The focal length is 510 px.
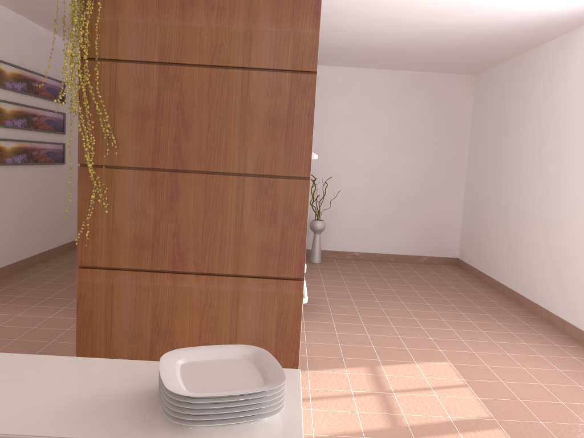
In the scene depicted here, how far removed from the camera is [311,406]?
8.63ft

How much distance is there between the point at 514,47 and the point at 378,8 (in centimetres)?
181

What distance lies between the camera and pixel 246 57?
1906 millimetres

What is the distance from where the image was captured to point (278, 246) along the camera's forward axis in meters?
1.99

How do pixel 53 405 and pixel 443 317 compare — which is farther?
pixel 443 317

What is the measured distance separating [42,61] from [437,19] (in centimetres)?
401

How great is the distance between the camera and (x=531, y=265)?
476 cm

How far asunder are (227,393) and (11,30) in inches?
199

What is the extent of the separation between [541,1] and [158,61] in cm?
301

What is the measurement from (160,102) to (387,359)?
227cm

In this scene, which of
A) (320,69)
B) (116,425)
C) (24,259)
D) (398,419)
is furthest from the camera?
(320,69)

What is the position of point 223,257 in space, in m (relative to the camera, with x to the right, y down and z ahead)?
(-0.27, 0.15, 1.99)

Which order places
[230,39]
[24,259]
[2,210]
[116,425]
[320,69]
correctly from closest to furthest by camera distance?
[116,425] → [230,39] → [2,210] → [24,259] → [320,69]

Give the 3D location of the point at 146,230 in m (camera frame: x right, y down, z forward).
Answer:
(-0.57, 0.05, 1.98)

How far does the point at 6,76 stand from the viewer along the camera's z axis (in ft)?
15.4

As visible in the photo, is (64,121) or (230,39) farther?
(64,121)

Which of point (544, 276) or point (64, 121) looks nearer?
point (544, 276)

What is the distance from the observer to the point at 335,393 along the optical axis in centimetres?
280

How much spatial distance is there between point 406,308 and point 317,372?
176cm

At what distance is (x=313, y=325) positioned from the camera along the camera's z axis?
395 centimetres

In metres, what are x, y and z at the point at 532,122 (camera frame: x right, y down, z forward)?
(2.34, -0.94, 4.90)

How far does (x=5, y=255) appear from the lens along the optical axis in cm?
486

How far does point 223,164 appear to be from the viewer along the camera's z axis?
1950 millimetres
